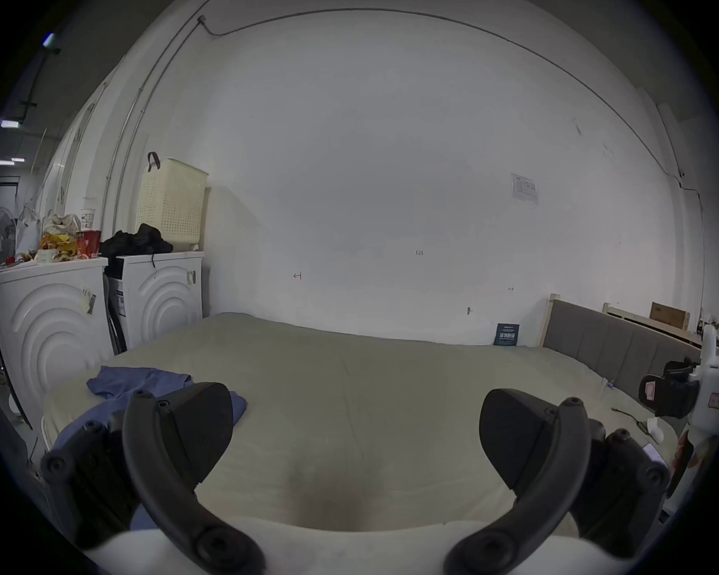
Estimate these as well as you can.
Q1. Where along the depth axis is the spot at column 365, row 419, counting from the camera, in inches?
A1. 19.7 inches

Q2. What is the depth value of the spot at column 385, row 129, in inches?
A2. 41.4 inches

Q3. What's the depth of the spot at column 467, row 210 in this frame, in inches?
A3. 42.8 inches

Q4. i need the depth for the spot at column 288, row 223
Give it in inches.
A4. 45.5 inches

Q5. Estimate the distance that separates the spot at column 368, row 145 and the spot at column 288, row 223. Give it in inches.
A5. 24.6 inches

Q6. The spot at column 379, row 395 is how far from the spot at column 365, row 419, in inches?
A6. 4.8 inches

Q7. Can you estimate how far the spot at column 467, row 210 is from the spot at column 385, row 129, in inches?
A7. 25.5 inches

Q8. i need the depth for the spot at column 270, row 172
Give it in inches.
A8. 44.2 inches

